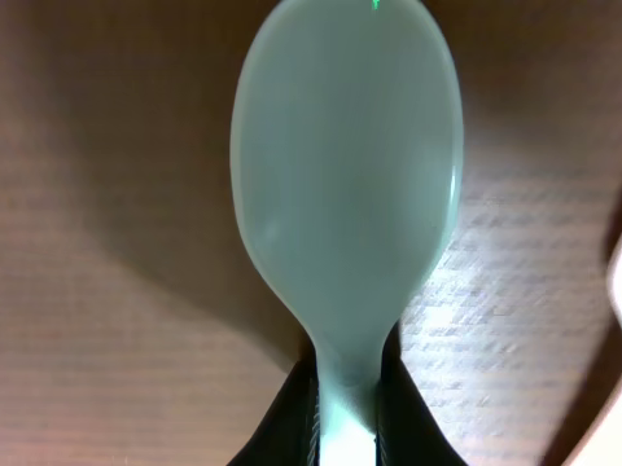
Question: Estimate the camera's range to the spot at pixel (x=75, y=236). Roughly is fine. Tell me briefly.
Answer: The spot at pixel (x=75, y=236) sits 3 inches from the camera.

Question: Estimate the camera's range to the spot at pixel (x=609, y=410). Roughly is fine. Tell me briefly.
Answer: The spot at pixel (x=609, y=410) sits 4 inches from the camera.

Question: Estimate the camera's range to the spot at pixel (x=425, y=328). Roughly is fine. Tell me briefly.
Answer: The spot at pixel (x=425, y=328) sits 3 inches from the camera.

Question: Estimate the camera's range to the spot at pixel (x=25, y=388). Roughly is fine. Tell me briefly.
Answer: The spot at pixel (x=25, y=388) sits 4 inches from the camera.

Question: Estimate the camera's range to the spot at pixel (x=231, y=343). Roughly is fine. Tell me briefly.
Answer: The spot at pixel (x=231, y=343) sits 4 inches from the camera.

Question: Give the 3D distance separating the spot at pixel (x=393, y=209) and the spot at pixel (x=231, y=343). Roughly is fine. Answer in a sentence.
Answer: Measured in 3D, the distance from the spot at pixel (x=393, y=209) to the spot at pixel (x=231, y=343) is 2 inches.

